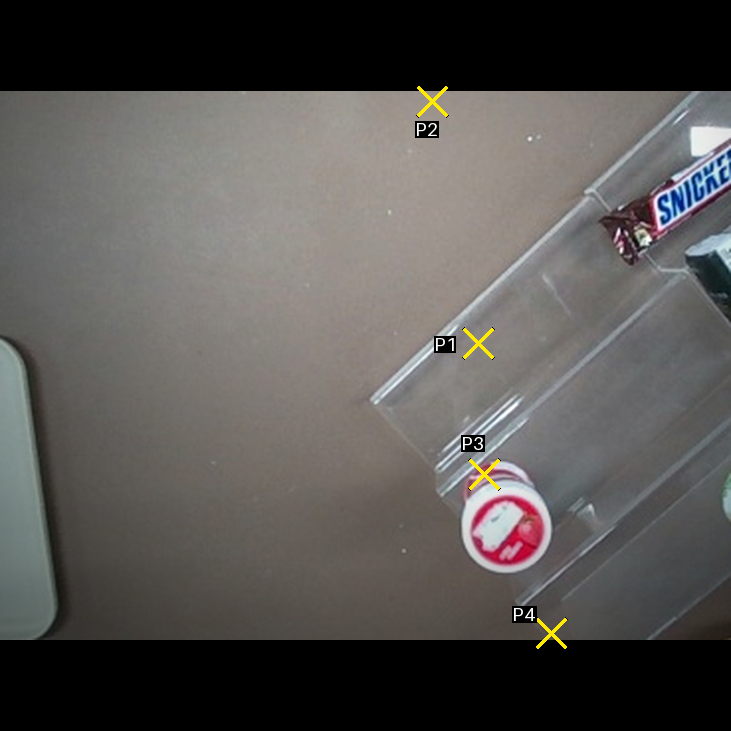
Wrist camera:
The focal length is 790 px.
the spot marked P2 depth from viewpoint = 589 mm
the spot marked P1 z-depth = 601 mm
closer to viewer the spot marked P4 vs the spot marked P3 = The spot marked P3
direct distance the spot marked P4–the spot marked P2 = 416 mm
